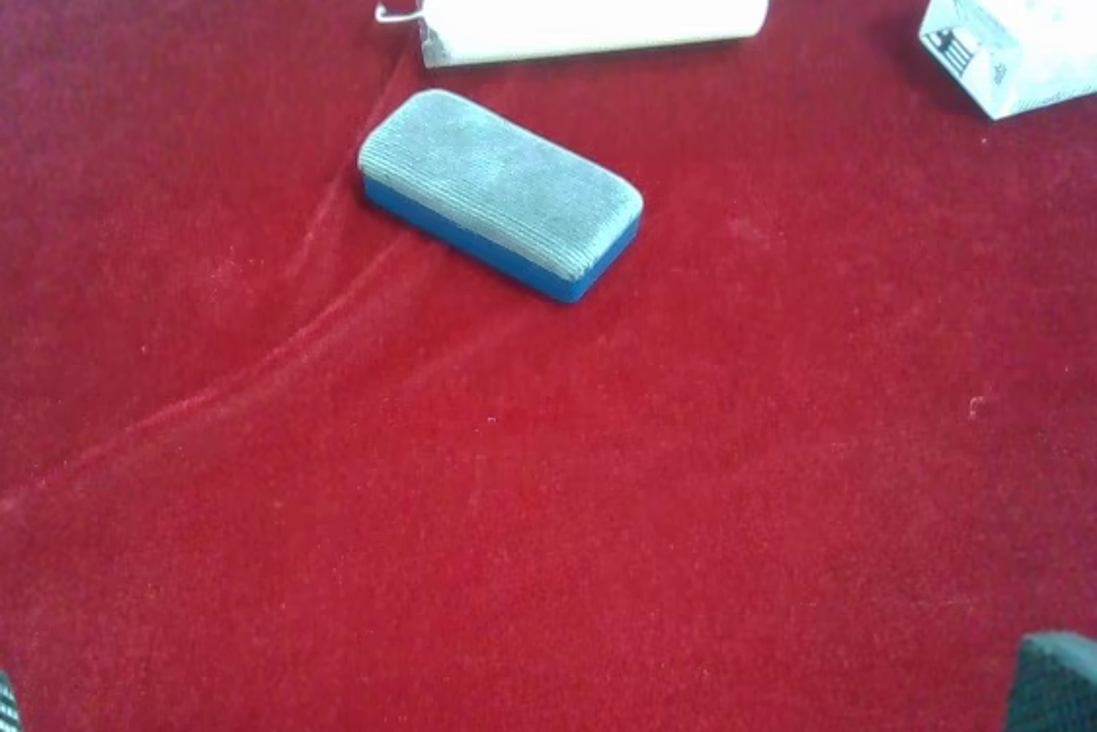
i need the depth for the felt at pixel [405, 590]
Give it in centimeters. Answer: 40 cm
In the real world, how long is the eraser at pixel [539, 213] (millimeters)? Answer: 114 mm
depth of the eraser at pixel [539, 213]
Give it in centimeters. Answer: 47 cm
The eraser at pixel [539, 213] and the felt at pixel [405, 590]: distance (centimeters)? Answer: 16 cm
